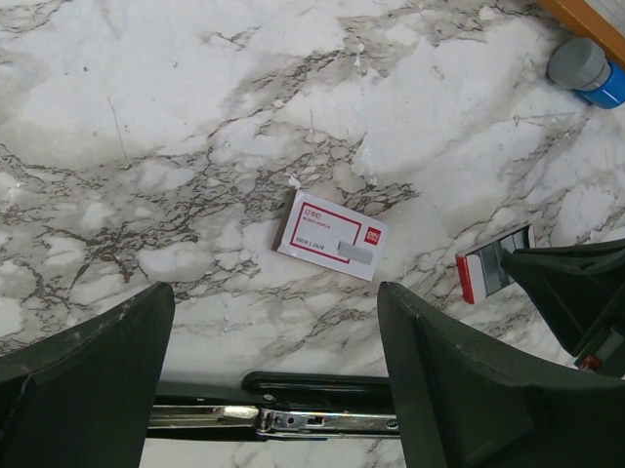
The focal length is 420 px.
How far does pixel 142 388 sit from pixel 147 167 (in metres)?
0.141

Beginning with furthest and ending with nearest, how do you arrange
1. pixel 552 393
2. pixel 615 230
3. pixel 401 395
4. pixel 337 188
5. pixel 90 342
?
1. pixel 615 230
2. pixel 337 188
3. pixel 401 395
4. pixel 90 342
5. pixel 552 393

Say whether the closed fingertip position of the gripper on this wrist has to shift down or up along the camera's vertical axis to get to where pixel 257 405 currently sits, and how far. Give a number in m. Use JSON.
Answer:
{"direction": "down", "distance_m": 0.076}

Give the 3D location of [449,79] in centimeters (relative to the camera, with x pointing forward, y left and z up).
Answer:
(29.5, -9.4, 10.7)

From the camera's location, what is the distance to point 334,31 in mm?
258

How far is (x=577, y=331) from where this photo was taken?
0.269m

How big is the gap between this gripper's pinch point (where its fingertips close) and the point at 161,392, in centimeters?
11.5

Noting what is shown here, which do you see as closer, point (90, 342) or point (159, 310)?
point (90, 342)

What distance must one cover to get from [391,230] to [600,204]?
213mm

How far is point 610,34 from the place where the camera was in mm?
317

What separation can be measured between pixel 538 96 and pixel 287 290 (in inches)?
9.64

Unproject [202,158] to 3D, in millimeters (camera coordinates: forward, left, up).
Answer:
(234, 61, 42)

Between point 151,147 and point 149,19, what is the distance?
6.6 cm

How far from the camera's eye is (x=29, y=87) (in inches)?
7.81

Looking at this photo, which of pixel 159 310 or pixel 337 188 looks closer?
pixel 159 310

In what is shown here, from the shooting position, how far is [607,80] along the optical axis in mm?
320

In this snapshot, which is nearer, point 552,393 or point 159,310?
point 552,393

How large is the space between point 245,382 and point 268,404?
23mm

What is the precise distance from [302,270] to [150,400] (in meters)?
0.151

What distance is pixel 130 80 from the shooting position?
21.6 cm

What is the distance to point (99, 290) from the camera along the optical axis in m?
0.220

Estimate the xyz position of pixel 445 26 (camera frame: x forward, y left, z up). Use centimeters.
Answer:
(28.9, -9.0, 14.1)

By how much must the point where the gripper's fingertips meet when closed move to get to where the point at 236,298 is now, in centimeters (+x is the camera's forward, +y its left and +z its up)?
(10.2, 3.3, -1.8)

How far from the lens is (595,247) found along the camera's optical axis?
0.870ft

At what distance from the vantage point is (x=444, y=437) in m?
0.088

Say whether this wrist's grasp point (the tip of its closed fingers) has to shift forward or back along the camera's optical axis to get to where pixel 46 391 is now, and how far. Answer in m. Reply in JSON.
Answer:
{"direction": "back", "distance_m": 0.080}

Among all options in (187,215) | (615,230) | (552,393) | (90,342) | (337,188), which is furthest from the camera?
(615,230)
